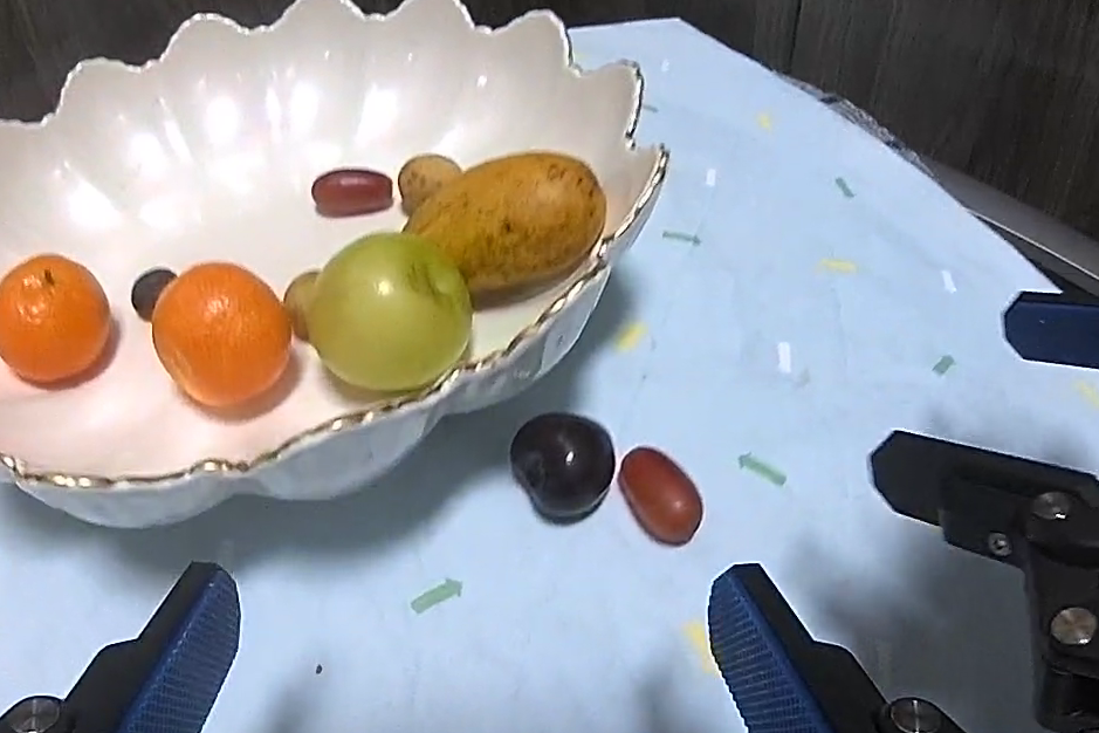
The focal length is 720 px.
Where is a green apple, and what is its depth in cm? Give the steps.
Location: (393, 314)
Endpoints: (322, 361), (459, 270)
Size in pixels = √((459 - 322)² + (361 - 270)²) = 164 px
Physical size ≈ 4.7 cm
Depth = focal length · physical size / size in pixels = 720 · 4.7 / 164 = 20.6 cm
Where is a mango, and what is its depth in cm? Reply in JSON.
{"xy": [510, 226], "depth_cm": 21.0}
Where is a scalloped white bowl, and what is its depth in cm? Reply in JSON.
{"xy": [247, 112], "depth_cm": 31.6}
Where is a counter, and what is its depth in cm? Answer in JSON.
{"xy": [832, 194], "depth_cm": 28.5}
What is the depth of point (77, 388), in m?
0.227
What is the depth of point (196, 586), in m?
0.103
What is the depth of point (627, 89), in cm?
23.0
